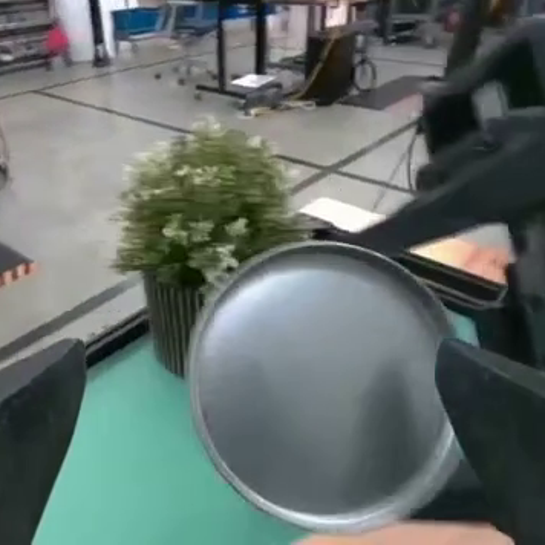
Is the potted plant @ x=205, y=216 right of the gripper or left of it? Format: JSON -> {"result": "left"}
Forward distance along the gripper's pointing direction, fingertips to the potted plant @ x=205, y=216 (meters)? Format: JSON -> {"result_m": 0.287}
